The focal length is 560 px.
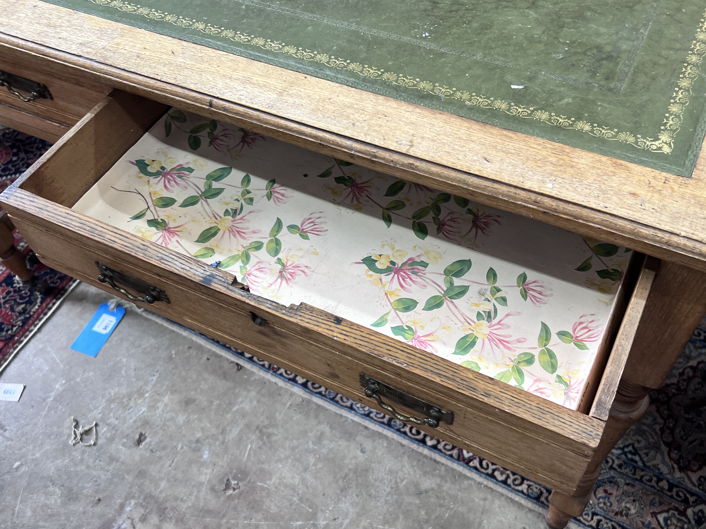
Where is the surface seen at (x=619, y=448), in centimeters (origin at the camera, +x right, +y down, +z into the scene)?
(50, 34, 103)

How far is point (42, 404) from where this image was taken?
1.14m

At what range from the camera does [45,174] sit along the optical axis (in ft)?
2.41

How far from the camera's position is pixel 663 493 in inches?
38.7

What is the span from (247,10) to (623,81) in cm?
49

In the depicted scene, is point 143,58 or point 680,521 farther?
point 680,521

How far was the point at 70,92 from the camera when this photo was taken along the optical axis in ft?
2.81

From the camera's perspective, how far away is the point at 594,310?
0.72 m

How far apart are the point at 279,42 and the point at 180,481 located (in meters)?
0.81

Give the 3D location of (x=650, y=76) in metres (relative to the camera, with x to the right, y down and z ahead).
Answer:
(0.34, -0.22, 0.64)

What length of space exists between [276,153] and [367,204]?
194 mm

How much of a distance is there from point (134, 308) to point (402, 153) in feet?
2.97

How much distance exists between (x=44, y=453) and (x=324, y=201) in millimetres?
759

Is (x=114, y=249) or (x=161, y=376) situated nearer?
(x=114, y=249)

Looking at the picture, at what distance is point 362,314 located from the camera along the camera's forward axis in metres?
0.74

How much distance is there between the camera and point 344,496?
1.03m

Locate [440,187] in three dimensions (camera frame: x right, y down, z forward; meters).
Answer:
(0.09, -0.08, 0.59)

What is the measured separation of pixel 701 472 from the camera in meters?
1.00

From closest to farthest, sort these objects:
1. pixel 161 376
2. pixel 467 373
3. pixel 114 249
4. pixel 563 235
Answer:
pixel 467 373, pixel 114 249, pixel 563 235, pixel 161 376

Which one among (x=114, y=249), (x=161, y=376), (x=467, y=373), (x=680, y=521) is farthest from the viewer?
(x=161, y=376)

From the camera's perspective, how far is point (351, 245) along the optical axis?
0.81 metres

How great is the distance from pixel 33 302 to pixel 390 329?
95 cm

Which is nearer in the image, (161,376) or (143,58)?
(143,58)
